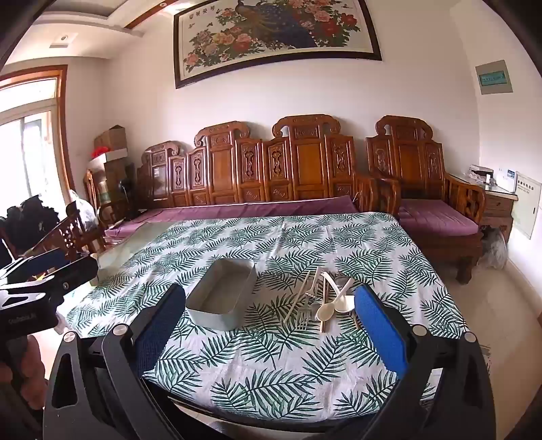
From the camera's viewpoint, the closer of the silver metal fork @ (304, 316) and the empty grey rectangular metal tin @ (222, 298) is the silver metal fork.
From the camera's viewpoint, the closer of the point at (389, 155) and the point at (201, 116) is the point at (389, 155).
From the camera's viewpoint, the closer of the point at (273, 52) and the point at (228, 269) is the point at (228, 269).
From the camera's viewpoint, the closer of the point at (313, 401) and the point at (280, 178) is the point at (313, 401).
